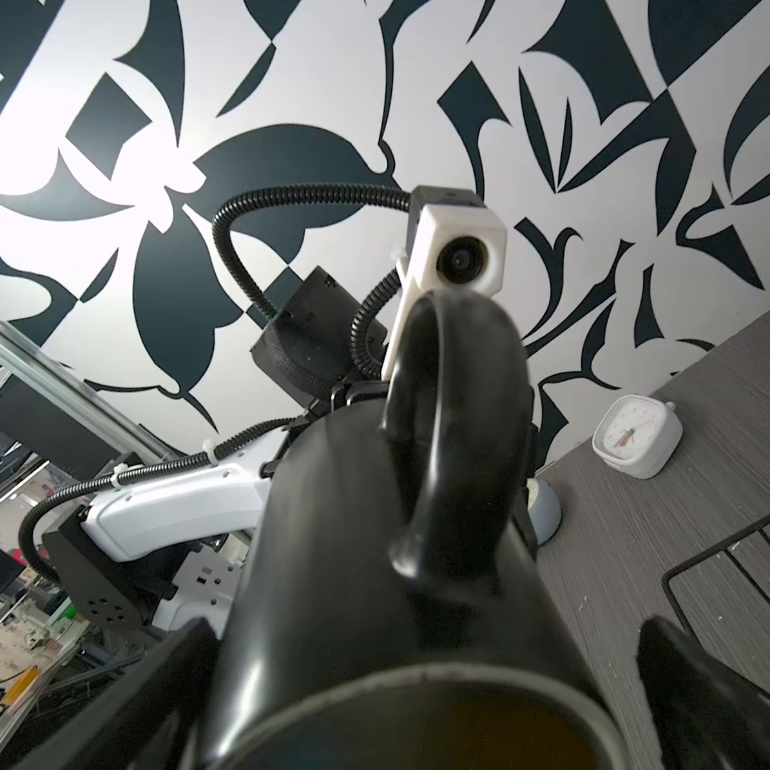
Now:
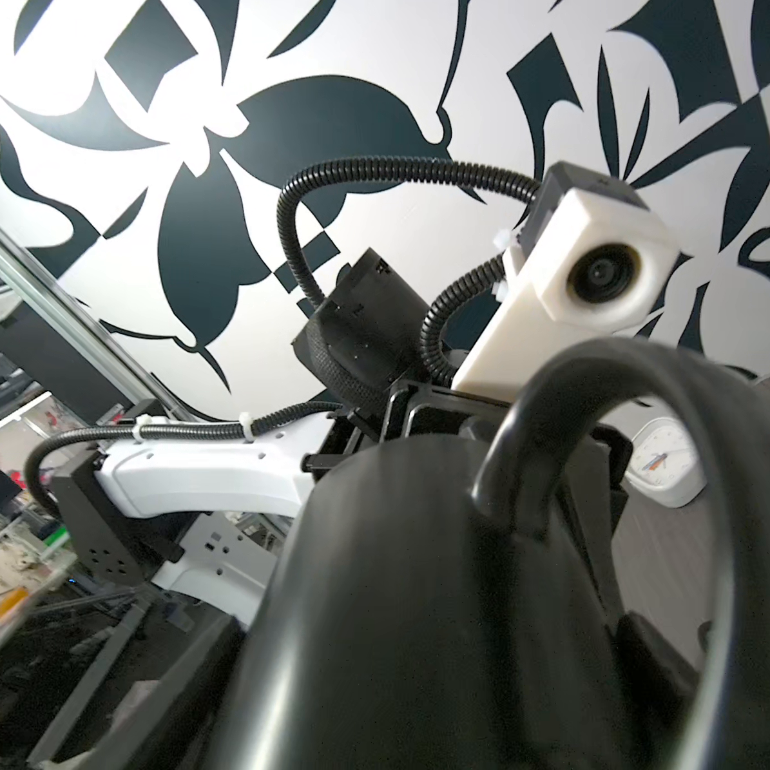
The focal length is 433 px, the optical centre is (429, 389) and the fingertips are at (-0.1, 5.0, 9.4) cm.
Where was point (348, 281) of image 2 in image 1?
[300, 294]
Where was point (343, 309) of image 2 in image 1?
[296, 317]
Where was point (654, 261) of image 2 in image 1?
[494, 245]
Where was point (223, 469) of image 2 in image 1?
[193, 494]
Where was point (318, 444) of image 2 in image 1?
[274, 452]
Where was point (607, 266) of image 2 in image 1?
[464, 254]
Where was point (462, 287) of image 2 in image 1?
[381, 289]
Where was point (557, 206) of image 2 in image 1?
[419, 219]
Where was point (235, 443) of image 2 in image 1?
[202, 469]
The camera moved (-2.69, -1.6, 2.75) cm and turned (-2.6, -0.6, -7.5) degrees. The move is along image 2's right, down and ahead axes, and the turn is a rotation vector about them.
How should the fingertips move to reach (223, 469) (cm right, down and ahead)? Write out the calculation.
Match in image 1: (193, 494)
Lens distortion: small, but non-square pixels can throw off triangulation
Depth by eye: about 30.6 cm
Right of the camera: about -14.5 cm
Down from the camera: about 5.2 cm
From the fingertips = (right, down, depth) - fingertips = (-14.5, 5.2, 30.6) - (-0.1, 5.0, 9.4) = (-14.4, 0.2, 21.2) cm
Between the fingers? no
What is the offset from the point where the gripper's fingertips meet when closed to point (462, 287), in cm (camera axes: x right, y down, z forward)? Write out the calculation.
Match in image 1: (381, 289)
Lens distortion: small
With the camera's turn undone = (381, 289) rotated by (2.6, 0.6, 7.5) degrees = (400, 263)
Disparity in x = 400 - 462 = -62 px
Pixels from centre = 400 - 429 = -29 px
Depth = (focal length * move right - pixels from centre * move ahead) / disparity = (433 * (-2.69) - (-29) * 2.75) / (-62) = (-1164.77 - (-79.75)) / (-62) = -1085.02 / (-62) = 17.5 cm
Right of the camera: about 1.3 cm
Down from the camera: about -3.9 cm
From the fingertips = (right, down, depth) - fingertips = (1.3, -3.9, 17.5) - (-0.1, 5.0, 9.4) = (1.4, -8.9, 8.1) cm
Between the fingers? no
